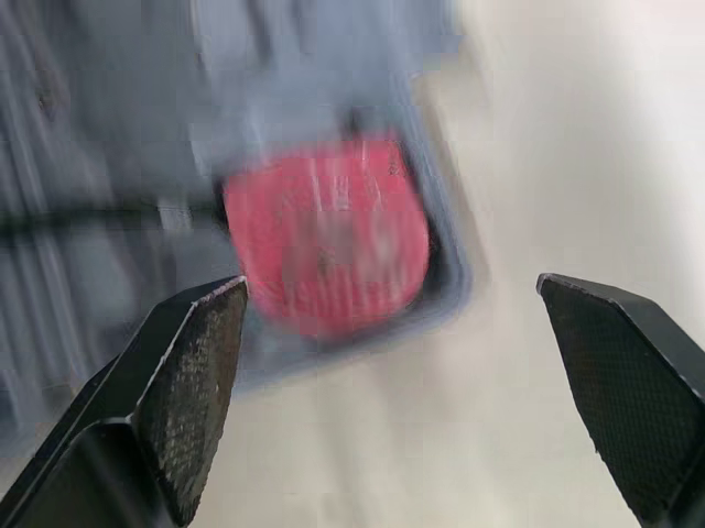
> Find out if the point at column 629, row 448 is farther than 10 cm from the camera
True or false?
false
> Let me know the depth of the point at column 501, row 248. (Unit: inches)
roughly 6.3 in
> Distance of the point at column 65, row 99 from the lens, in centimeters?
roughly 12.8 cm
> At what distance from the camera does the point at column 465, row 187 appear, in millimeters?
roughly 160 mm
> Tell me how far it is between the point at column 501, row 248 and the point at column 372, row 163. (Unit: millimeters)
roughly 60 mm
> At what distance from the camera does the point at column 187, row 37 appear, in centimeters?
roughly 14.2 cm
